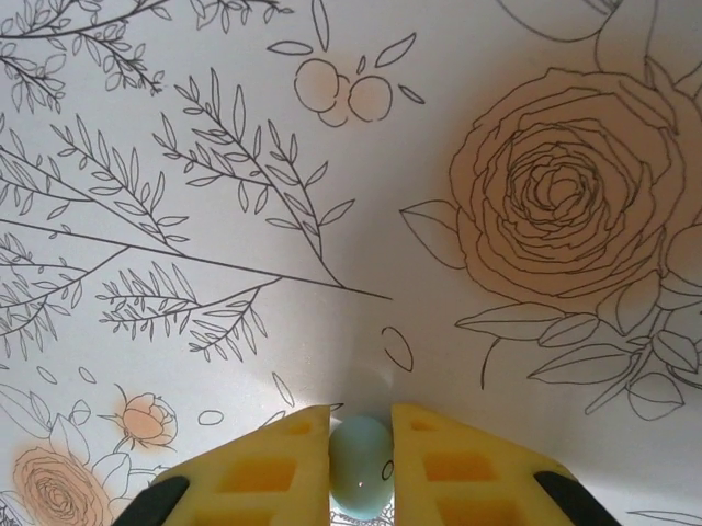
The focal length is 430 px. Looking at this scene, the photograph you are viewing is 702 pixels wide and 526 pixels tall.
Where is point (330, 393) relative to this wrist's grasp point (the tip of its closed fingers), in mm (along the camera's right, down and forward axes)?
(-7, -6, 5)

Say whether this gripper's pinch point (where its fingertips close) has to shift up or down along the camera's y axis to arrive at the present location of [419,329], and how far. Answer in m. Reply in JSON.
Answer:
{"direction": "up", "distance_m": 0.022}

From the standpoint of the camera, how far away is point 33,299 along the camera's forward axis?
117 millimetres

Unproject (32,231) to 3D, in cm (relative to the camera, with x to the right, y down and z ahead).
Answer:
(-8.4, -0.8, 11.0)

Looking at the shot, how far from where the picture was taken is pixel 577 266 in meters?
0.076

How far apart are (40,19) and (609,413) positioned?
0.471 feet

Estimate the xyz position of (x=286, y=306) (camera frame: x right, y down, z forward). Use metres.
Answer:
(-0.015, 0.010, 0.095)

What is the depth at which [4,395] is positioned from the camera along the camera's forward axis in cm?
13.3

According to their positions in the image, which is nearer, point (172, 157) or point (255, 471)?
point (255, 471)

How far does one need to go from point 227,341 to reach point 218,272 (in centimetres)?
1.7

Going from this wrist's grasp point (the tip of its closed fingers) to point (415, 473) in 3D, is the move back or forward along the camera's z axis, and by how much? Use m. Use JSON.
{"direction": "back", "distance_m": 0.030}

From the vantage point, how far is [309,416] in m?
0.084

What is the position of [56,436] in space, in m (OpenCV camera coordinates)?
(-0.092, 0.054, 0.131)

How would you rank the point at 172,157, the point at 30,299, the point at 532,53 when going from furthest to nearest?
the point at 30,299, the point at 172,157, the point at 532,53

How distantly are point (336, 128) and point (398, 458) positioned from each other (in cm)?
5.9

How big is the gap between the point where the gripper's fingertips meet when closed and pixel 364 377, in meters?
0.010

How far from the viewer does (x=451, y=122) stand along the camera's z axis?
0.075 metres

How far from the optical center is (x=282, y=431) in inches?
3.08

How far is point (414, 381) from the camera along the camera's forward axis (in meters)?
0.091

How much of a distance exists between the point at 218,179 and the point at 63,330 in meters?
0.069

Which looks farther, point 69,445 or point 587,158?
point 69,445

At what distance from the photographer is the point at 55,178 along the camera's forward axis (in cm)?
10.3

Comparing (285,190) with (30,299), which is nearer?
(285,190)

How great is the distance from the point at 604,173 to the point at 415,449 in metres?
0.055

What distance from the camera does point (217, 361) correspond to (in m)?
0.105

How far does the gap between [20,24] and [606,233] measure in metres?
0.128

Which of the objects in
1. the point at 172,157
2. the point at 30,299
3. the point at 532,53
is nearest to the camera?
the point at 532,53
